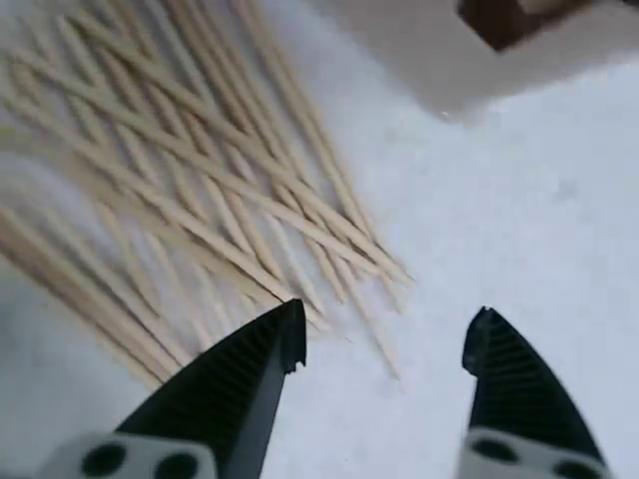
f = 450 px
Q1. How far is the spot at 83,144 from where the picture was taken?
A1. The spot at 83,144 sits about 18.0 centimetres away.

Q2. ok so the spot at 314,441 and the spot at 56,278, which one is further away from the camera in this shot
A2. The spot at 314,441.

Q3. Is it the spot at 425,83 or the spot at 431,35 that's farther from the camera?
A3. That would be the spot at 425,83.

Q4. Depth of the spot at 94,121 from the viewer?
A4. Maybe 17.8 centimetres.

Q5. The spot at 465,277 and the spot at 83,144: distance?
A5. Roughly 17.9 centimetres in a straight line.

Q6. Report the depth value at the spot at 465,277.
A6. Approximately 22.1 centimetres.

